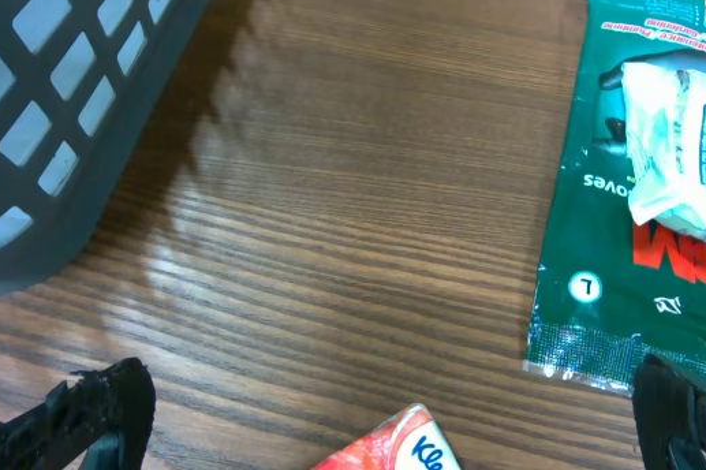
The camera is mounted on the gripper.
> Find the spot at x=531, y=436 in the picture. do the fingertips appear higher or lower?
higher
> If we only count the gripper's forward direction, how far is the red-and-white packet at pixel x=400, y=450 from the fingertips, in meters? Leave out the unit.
0.045
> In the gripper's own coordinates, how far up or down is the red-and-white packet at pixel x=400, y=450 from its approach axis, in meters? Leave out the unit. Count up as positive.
-0.083
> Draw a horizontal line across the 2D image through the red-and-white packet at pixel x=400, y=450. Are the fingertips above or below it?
above
